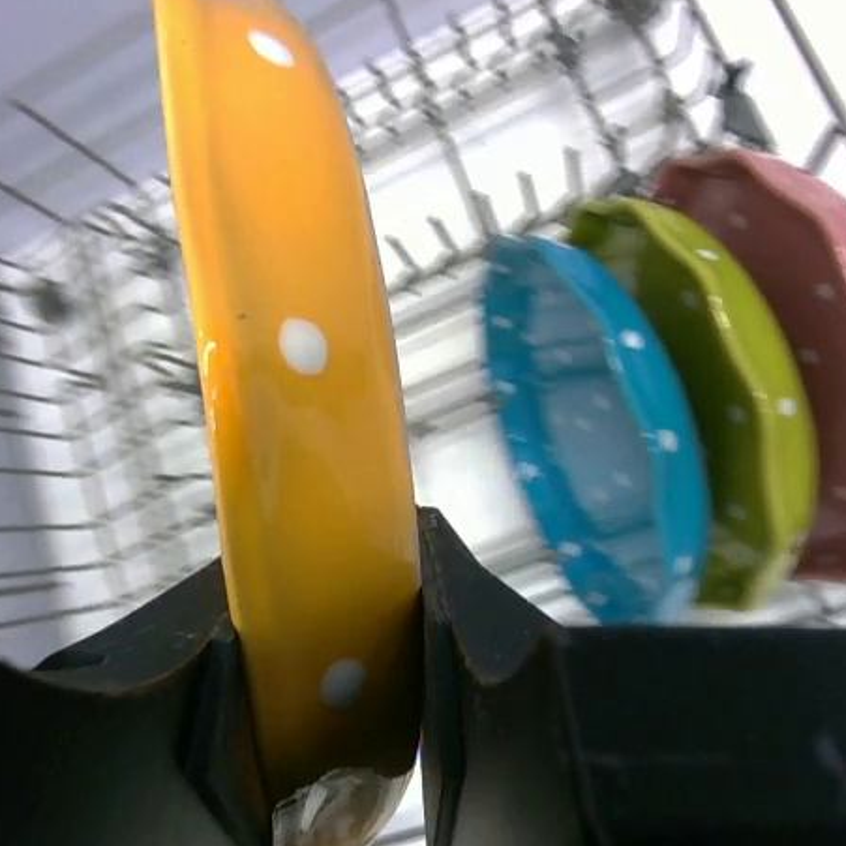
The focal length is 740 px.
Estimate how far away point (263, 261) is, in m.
0.085
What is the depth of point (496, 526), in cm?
45.9
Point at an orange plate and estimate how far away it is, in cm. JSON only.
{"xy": [295, 357], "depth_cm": 8.6}
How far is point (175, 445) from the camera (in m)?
0.507
